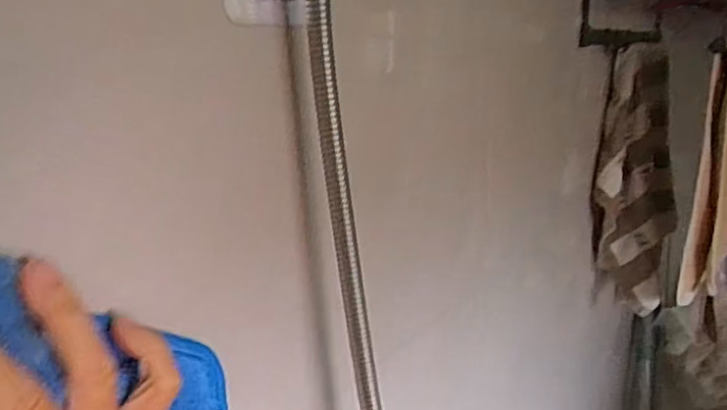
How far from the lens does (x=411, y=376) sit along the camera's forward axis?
3.904ft

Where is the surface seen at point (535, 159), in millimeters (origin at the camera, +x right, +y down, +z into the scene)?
(257, -68, 1006)

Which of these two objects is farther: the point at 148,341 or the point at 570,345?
the point at 570,345

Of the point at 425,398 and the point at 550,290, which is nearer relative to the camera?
the point at 550,290

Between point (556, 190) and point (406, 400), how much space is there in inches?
18.69

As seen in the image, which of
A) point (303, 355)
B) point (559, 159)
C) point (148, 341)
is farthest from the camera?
point (559, 159)

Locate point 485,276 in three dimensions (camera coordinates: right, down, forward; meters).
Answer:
(0.200, 0.116, 1.100)

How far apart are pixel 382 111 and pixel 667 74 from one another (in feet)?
1.58

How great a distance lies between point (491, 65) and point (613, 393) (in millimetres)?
750

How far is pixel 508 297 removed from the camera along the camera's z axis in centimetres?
108.4

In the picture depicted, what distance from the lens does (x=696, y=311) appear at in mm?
1309

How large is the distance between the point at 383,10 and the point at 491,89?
213mm

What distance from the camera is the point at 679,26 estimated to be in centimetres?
110.3

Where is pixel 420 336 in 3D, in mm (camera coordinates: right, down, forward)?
(100, 231, 1176)

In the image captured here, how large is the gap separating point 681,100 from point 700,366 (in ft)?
1.78

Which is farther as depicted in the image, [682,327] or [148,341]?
[682,327]

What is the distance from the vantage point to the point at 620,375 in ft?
4.49

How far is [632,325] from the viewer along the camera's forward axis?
135.2 centimetres

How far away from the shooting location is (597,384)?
1.29 metres

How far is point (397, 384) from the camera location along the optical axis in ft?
3.96

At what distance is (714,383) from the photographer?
1.28 m

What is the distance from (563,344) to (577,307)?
0.272 feet

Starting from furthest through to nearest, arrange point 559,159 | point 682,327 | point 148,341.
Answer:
point 682,327 > point 559,159 > point 148,341
